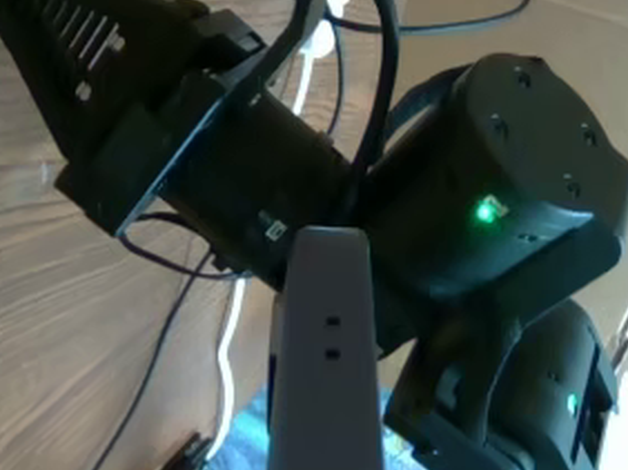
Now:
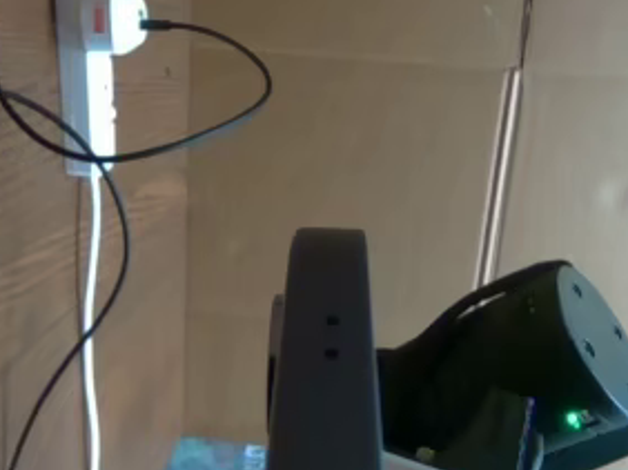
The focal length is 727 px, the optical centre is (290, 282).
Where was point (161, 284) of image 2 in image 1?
hidden
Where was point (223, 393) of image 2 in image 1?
hidden
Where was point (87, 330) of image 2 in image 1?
hidden
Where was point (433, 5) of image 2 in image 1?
out of view
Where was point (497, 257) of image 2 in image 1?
out of view
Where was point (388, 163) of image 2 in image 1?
hidden
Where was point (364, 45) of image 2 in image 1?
[604, 1]
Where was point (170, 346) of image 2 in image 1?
hidden
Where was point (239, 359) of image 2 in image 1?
hidden
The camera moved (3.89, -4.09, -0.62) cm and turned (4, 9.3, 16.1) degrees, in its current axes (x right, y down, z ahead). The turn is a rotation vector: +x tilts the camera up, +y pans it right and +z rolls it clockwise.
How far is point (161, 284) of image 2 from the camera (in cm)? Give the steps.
In image 1: hidden, so can't triangulate
Depth ~ 93.8 cm
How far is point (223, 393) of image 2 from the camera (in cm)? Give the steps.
In image 1: hidden, so can't triangulate
Depth ~ 113.4 cm
